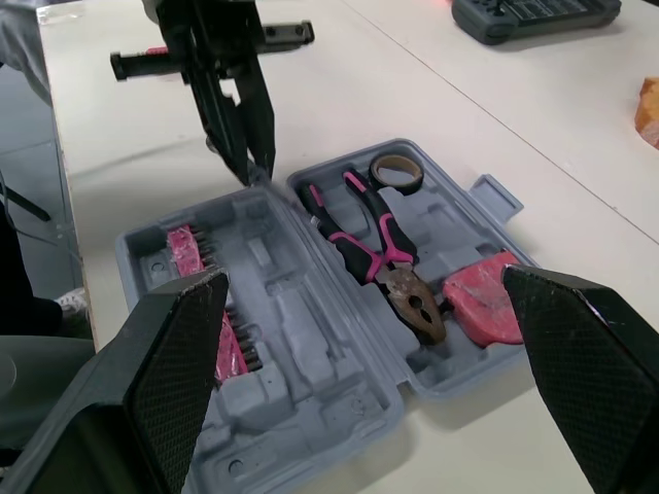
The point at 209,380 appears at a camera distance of 3.4 in.
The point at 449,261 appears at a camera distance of 11.0 in.
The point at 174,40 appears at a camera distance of 8.5 in.
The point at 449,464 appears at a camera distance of 8.2 in.
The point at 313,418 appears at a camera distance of 8.4 in.
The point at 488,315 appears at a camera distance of 9.7 in.
